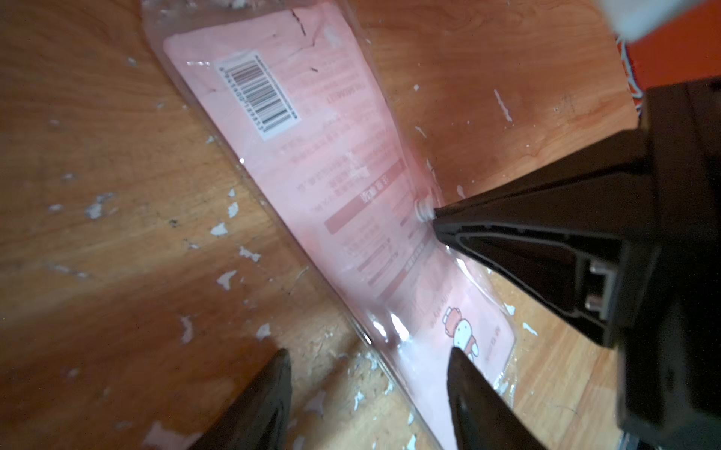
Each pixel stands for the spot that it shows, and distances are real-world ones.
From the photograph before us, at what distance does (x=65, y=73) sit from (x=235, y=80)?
4.7 centimetres

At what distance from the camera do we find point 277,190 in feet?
0.340

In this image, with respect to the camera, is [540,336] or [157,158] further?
[540,336]

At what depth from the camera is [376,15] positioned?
14.3 cm

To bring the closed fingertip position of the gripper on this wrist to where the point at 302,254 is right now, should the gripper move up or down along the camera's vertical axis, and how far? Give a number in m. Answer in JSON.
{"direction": "up", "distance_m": 0.036}

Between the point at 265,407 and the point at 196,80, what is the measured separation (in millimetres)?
109

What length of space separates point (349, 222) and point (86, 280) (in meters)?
0.088

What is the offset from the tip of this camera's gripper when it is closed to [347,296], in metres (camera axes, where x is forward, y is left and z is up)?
(0.018, 0.007, 0.018)

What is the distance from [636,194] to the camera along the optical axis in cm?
8.0

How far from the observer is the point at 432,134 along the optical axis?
154 millimetres

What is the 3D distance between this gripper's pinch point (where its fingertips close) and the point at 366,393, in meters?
0.028

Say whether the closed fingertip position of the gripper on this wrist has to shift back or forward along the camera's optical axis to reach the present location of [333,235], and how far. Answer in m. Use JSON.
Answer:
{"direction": "forward", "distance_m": 0.018}

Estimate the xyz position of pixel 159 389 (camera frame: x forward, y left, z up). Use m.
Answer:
(0.078, 0.064, -0.050)

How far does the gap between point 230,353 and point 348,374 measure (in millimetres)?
49

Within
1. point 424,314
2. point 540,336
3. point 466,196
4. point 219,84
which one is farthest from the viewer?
point 540,336

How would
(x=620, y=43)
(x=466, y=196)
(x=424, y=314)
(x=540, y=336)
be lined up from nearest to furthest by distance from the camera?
(x=424, y=314)
(x=466, y=196)
(x=540, y=336)
(x=620, y=43)

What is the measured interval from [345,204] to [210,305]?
0.064 m

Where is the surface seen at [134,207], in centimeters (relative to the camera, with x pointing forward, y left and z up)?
(8.1, 7.4, 0.3)

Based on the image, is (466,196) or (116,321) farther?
(466,196)

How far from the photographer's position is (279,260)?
0.101 metres

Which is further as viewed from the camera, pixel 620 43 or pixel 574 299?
pixel 620 43

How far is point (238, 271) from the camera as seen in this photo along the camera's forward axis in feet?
0.306

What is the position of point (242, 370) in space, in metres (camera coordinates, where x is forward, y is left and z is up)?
(0.090, 0.043, -0.051)

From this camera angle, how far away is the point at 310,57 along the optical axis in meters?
0.119

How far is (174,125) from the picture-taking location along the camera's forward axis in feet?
0.292

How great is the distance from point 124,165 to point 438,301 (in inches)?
5.70

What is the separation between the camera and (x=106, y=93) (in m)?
0.081
